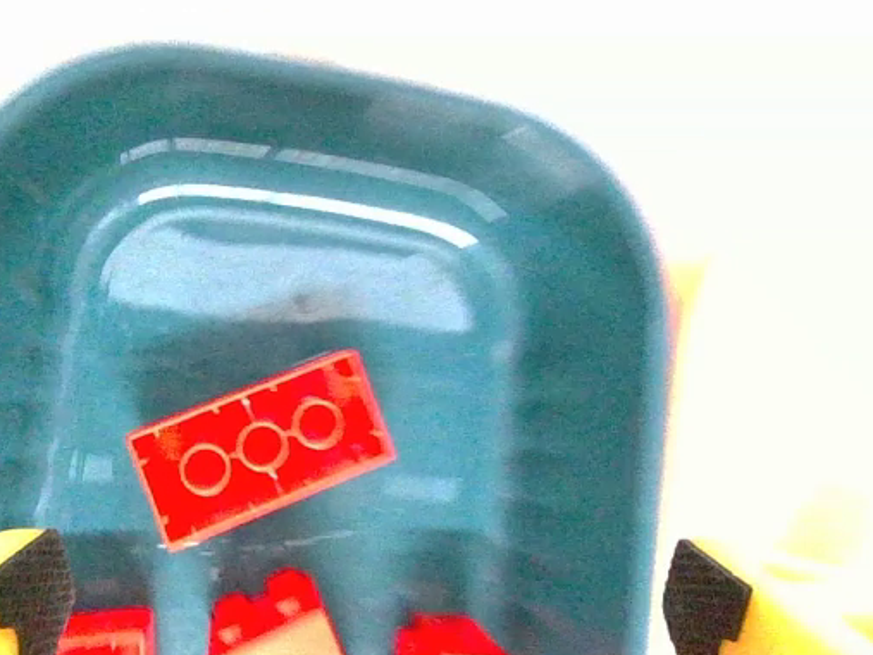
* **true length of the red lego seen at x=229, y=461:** 6.6 centimetres
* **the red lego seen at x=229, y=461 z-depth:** 18.1 centimetres
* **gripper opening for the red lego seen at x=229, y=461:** 3.3 centimetres
